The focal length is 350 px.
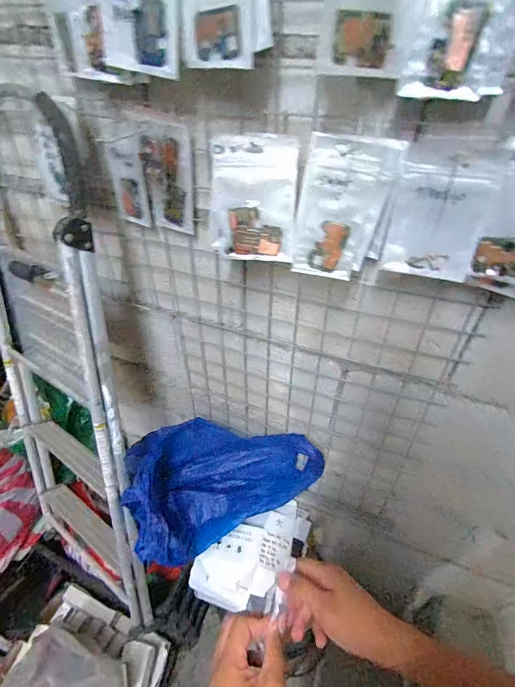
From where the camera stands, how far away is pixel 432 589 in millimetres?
1009

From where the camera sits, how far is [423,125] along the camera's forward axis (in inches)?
16.53

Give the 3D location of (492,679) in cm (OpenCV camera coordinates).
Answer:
(22.5, 32.3, 33.5)

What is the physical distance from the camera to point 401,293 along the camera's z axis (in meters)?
0.568

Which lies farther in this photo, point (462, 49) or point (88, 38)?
point (88, 38)

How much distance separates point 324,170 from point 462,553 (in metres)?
1.010

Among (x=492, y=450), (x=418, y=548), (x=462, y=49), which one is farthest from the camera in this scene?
(x=418, y=548)

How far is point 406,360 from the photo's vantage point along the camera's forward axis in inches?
25.00

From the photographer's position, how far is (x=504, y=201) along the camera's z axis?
39.0 centimetres

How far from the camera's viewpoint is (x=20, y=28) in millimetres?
536

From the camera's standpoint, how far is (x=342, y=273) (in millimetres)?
487

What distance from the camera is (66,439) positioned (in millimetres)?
1021

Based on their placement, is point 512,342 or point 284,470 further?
point 284,470

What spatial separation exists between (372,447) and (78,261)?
2.334 feet

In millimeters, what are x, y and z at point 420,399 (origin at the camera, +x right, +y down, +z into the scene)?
(313, 107, 669)

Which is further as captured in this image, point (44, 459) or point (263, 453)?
point (44, 459)

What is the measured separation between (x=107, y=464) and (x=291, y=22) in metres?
0.774

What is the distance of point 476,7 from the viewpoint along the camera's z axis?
0.320m

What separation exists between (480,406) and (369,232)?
0.402 meters

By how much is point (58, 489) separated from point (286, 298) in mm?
977

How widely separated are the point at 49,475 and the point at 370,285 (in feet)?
3.557

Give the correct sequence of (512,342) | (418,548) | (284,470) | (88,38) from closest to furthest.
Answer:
(88,38) < (512,342) < (284,470) < (418,548)

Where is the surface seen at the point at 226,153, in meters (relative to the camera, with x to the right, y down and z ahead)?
(-0.039, -0.233, 0.428)
